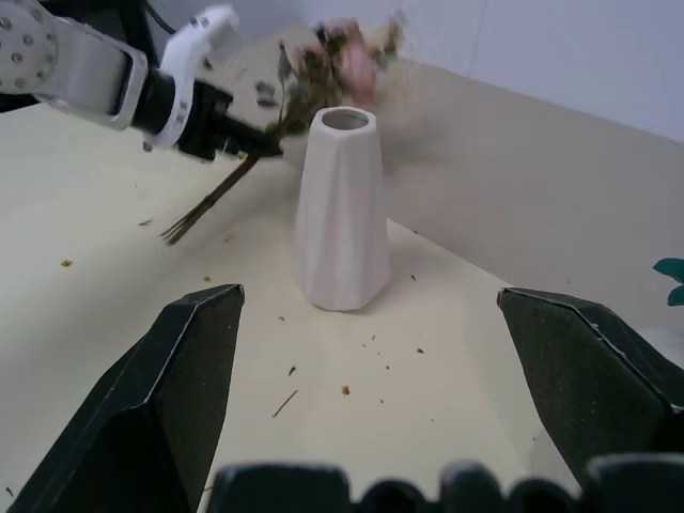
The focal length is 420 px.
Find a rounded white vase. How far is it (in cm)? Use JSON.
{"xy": [340, 246], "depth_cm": 29.8}
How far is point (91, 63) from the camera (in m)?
0.264
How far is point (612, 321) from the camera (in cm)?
7.3
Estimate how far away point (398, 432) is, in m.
0.272
